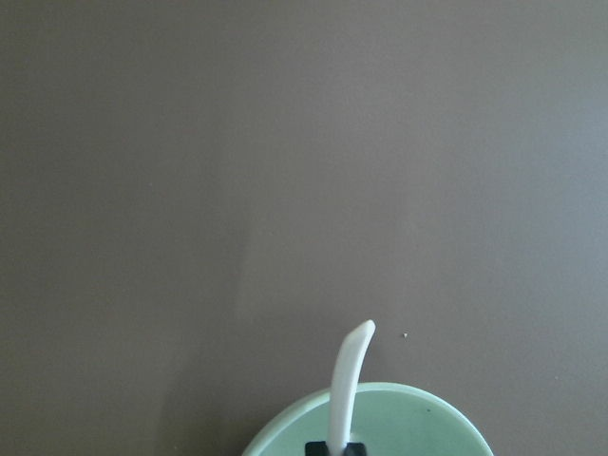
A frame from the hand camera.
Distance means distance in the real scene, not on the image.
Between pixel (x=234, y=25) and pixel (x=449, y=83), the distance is 14.1cm.
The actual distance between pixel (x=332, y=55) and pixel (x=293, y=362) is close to 18.0cm.
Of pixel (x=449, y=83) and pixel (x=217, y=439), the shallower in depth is pixel (x=217, y=439).
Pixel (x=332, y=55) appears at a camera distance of 26.6cm.
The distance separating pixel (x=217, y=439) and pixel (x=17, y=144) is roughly 17.4cm.
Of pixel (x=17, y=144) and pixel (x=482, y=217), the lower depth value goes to pixel (x=17, y=144).
